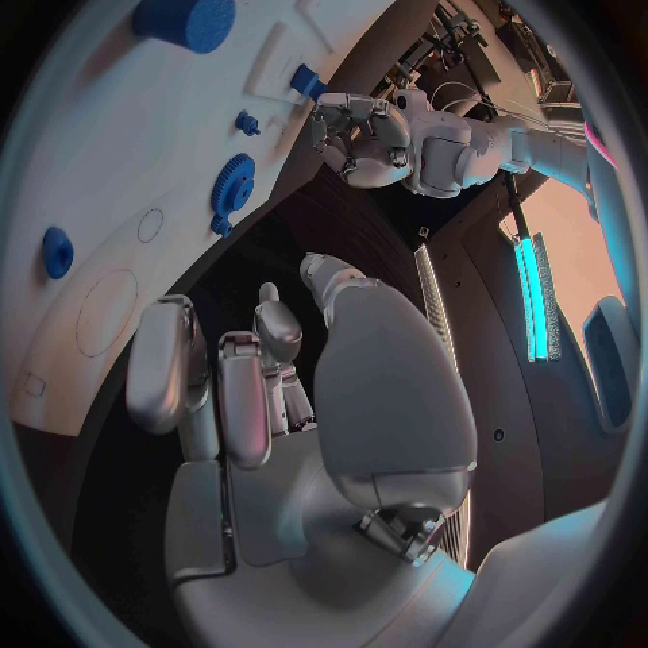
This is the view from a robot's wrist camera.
is point (459,234) more distant from the lens than point (346,203)
Answer yes or no.
Answer:
Yes
Can you measure point (332,193) to point (346,209)?
Answer:
Best guess: 0.17 meters.
How far off is point (346,209) from whoever took this picture?
Answer:
Roughly 1.51 meters.
